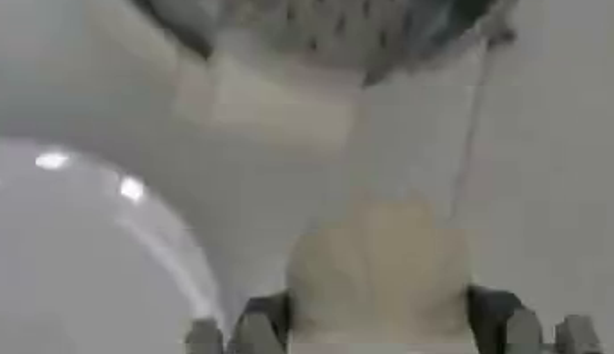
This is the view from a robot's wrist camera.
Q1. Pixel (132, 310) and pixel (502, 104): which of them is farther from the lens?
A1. Pixel (502, 104).

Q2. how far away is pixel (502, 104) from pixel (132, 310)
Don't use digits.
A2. Four hundred six millimetres.

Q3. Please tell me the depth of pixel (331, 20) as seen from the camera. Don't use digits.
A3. Three hundred seventy-two millimetres.

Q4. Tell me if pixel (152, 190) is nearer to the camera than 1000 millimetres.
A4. Yes.

